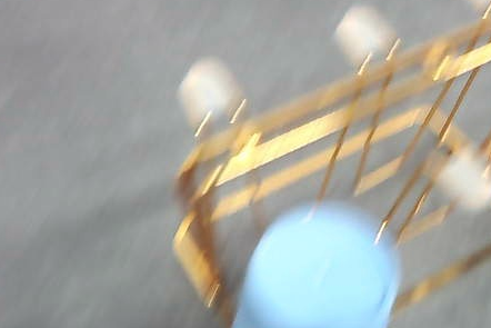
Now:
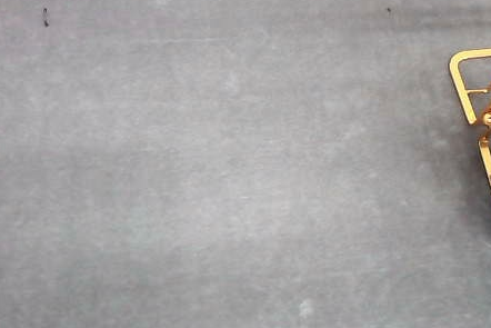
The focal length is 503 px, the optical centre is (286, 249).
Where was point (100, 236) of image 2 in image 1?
out of view
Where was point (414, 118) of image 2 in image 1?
[157, 305]
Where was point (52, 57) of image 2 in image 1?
out of view
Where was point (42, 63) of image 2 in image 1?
out of view
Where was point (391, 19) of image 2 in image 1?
[110, 210]
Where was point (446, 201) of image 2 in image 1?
out of view
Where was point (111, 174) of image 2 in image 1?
out of view
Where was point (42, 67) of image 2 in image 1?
out of view
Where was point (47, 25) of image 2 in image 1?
out of view
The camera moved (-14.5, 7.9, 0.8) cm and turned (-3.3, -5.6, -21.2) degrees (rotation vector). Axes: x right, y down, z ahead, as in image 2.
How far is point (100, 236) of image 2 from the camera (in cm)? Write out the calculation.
Same point in image 1: out of view, so can't triangulate
Depth ≈ 29.3 cm
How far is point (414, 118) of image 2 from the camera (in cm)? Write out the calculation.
Same point in image 1: (157, 305)
Lens distortion: small
Corrected for the turn = (157, 305) rotated by (3.3, 5.6, 21.2) degrees = (202, 235)
Shift in x = 202 - 414 = -212 px
Pixels from centre = 202 - 286 = -84 px
Depth = (focal length × move right - pixels from centre × move ahead) / shift = (503 × (-14.5) - (-84) × 0.8) / (-212) = (-7293.5 - (-67.2)) / (-212) = -7226.3 / (-212) = 34.1 cm
